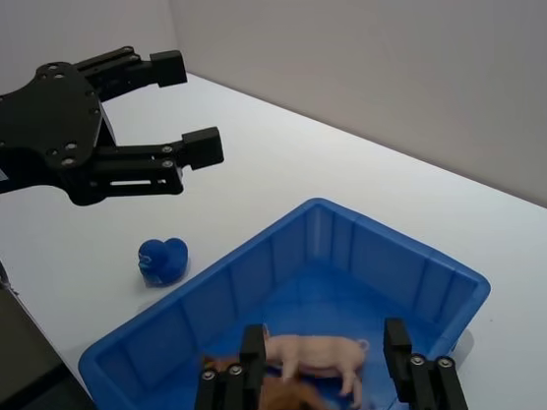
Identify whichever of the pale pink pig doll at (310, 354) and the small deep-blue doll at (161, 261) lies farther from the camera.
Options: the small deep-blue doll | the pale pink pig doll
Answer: the small deep-blue doll
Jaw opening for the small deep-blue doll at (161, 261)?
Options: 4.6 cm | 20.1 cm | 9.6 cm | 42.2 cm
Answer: 4.6 cm
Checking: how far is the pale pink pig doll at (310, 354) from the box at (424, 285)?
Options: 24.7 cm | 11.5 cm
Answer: 11.5 cm
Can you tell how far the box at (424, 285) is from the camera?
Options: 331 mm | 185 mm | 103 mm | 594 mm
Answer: 331 mm
